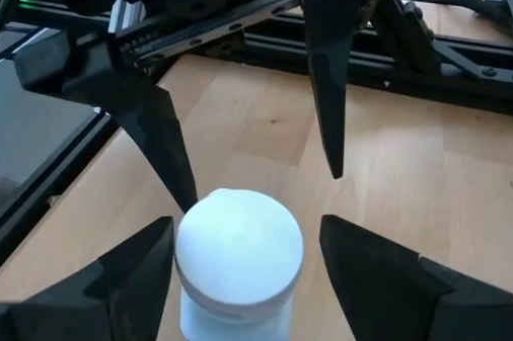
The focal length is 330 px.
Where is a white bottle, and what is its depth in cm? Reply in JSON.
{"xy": [238, 251], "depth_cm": 9.8}
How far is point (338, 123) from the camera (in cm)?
13.9
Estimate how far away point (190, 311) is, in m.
0.111
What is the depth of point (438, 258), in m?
0.180
